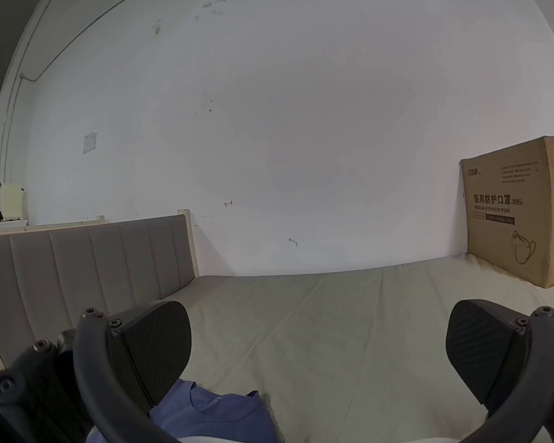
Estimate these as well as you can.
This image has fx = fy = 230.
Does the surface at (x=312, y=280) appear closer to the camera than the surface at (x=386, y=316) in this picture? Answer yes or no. no
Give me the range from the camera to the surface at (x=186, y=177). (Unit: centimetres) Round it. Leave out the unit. 132
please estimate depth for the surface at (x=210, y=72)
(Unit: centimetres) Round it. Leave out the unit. 122
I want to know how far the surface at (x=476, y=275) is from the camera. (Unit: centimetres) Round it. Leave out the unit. 67
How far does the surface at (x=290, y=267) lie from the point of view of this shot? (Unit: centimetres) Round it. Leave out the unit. 121
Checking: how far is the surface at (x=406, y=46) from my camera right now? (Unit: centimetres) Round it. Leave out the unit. 89
